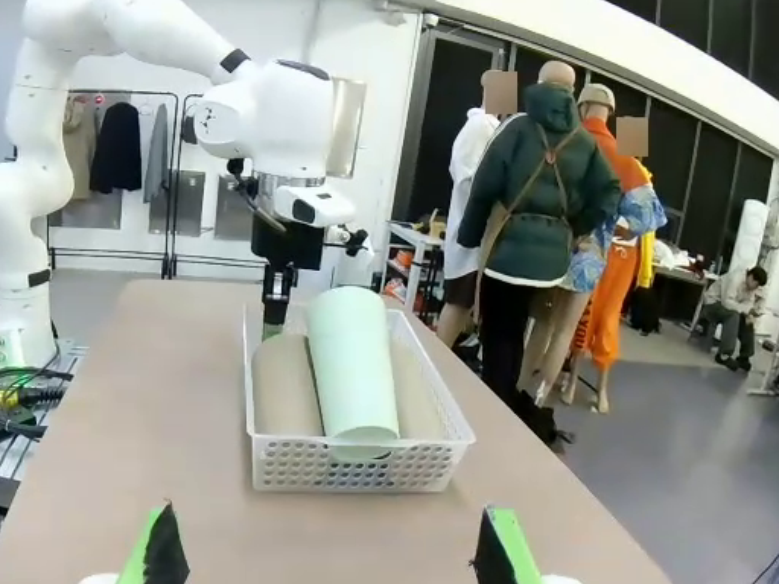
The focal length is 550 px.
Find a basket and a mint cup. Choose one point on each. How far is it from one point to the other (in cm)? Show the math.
Basket: at (355, 460), depth ≈ 49.3 cm
Mint cup: at (352, 364), depth ≈ 50.8 cm
Gap across the image ≈ 8.6 cm
Depth gap = 50.8 - 49.3 = 1.5 cm
Straight-line distance = sqrt(gap across the image^2 + depth gap^2) = sqrt(8.6^2 + 1.5^2) = 8.7 cm
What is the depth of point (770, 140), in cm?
389.3
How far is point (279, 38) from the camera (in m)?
3.412
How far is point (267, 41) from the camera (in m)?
3.400
